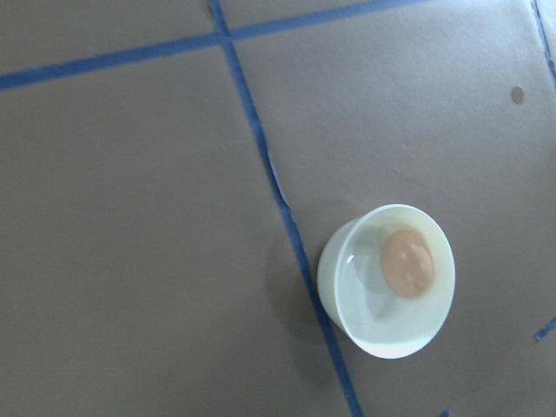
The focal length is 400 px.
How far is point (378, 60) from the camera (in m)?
0.377
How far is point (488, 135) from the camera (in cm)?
43.6
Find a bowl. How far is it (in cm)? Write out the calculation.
Pixel: (391, 326)
Endpoints: (340, 227), (441, 328)
Apparent size = √((441 - 340)² + (328 - 227)²) = 143 px
Physical size ≈ 11.6 cm
Distance from the camera = focal length × physical size / apparent size = 400 × 11.6 / 143 = 32.4 cm
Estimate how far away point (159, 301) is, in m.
0.284
